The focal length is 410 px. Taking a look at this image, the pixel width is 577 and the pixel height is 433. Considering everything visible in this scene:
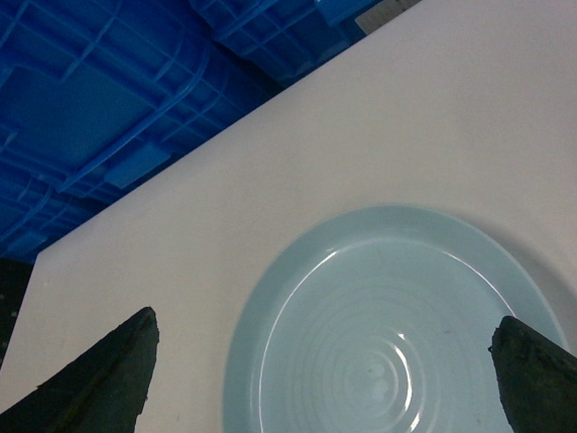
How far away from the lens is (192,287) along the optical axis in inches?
13.44

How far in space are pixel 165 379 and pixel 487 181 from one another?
270mm

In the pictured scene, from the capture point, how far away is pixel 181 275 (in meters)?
0.359

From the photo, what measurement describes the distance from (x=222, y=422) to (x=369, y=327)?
0.361 feet

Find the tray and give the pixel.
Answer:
(393, 354)

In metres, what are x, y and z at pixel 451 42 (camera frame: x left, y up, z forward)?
(-0.104, 0.111, 0.262)

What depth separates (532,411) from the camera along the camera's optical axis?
83 millimetres

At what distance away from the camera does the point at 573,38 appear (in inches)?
8.36

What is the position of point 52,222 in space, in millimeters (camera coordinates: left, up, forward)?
(346, -9, 591)

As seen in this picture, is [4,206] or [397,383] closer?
[397,383]

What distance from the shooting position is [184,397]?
0.956 ft

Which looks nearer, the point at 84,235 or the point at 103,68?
the point at 103,68

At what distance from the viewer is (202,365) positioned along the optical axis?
292mm

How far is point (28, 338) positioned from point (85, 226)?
0.172 meters

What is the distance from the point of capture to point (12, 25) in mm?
309

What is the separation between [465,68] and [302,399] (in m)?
0.219

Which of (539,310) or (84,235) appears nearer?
(539,310)

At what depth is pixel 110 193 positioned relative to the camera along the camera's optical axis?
52.8 cm
